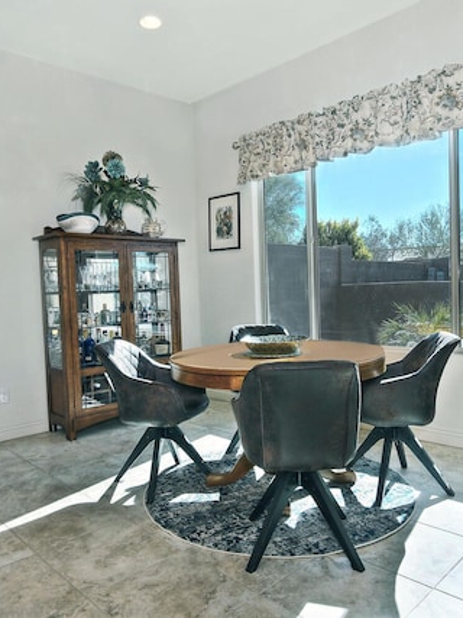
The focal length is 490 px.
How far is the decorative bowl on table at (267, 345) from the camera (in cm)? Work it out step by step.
Opposite edges: (240, 341), (303, 339)
Real span: about 33.3 cm
Apparent span = sqrt((303 - 240)^2 + (341 - 339)^2) = 63 px
Depth = focal length * real span / apparent span = 490 * 33.3 / 63 = 259.0 cm
